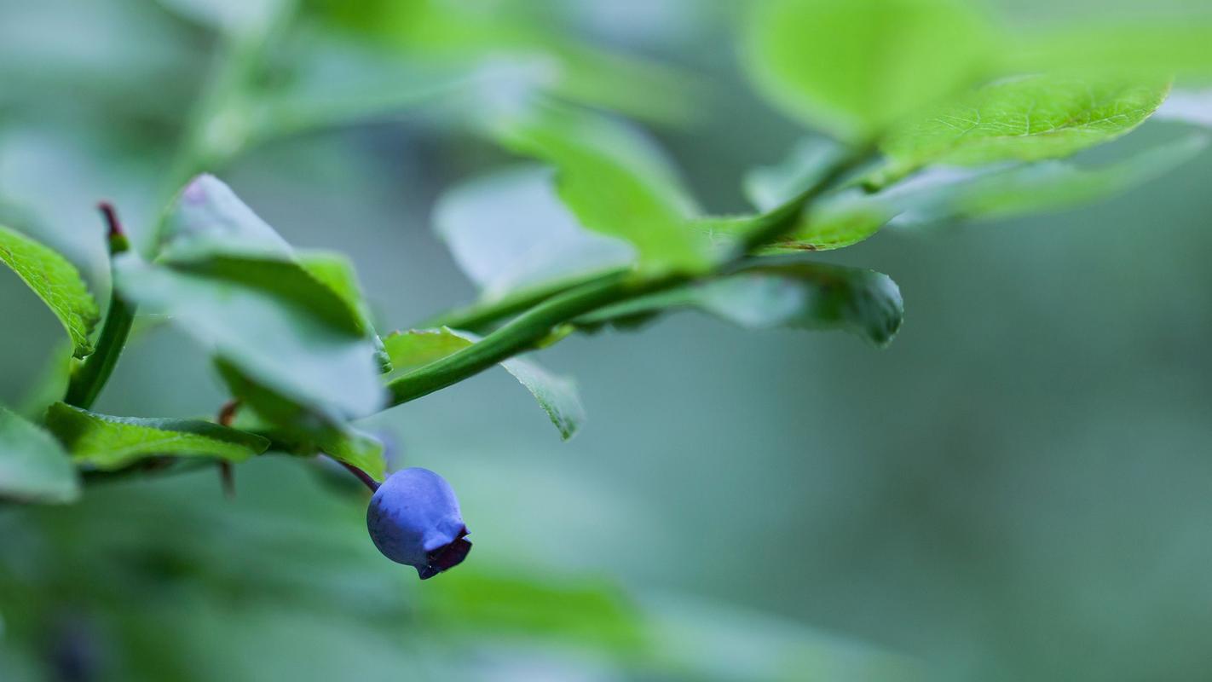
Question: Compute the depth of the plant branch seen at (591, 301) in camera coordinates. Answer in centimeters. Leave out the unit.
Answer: 11.8

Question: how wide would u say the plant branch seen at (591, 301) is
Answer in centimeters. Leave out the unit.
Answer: 0.2

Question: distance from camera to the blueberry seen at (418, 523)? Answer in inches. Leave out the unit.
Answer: 4.6

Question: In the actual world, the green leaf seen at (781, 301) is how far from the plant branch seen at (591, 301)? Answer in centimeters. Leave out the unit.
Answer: 1.3

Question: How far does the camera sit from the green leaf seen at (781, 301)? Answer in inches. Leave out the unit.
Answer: 4.5

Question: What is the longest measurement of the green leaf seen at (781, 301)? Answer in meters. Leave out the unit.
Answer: 0.022

